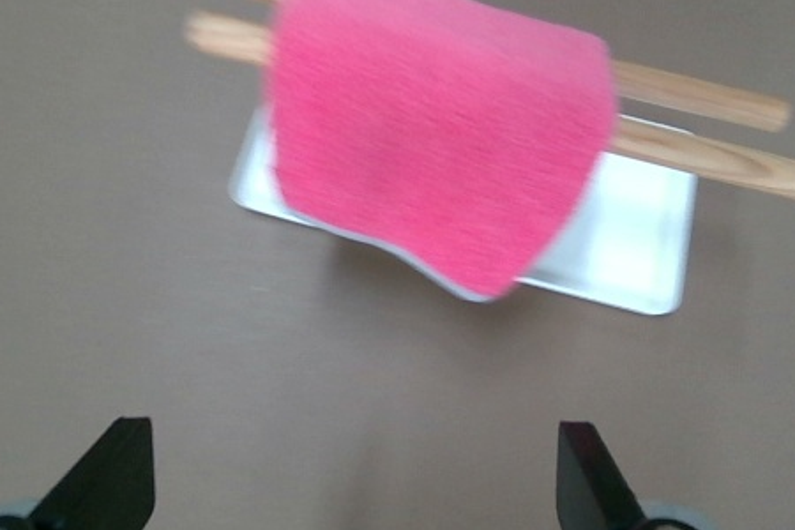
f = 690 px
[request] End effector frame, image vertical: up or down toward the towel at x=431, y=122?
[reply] Up
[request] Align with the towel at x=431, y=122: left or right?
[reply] Right
